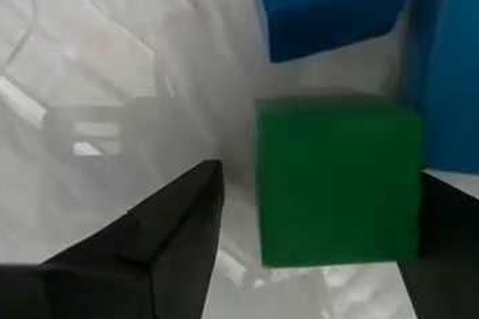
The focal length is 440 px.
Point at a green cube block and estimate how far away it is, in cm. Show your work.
Position in the image: (337, 178)
Opposite edges: (257, 183), (419, 179)
Apparent size = sqrt((419 - 257)^2 + (183 - 179)^2) = 162 px
Actual size ≈ 3.0 cm
Depth = focal length * actual size / apparent size = 440 * 3.0 / 162 = 8.1 cm
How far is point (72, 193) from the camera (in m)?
0.110
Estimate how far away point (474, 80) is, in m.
0.092
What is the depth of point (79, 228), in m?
0.111
